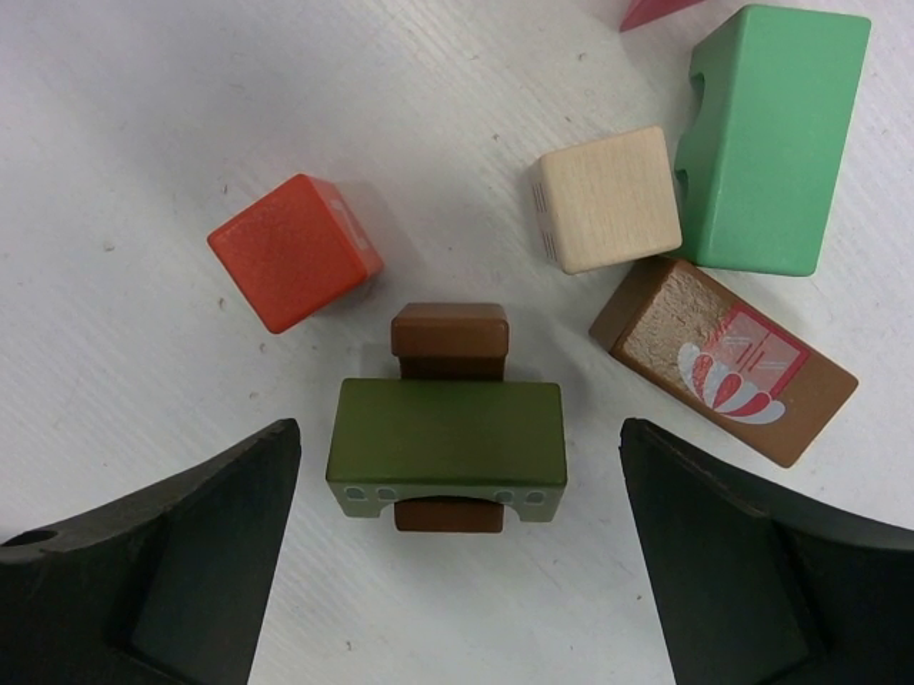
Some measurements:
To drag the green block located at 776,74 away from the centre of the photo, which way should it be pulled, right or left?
Right
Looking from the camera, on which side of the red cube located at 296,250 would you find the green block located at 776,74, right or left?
Right
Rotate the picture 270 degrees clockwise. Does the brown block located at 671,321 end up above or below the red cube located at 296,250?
Above
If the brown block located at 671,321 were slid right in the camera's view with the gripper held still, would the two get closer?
No
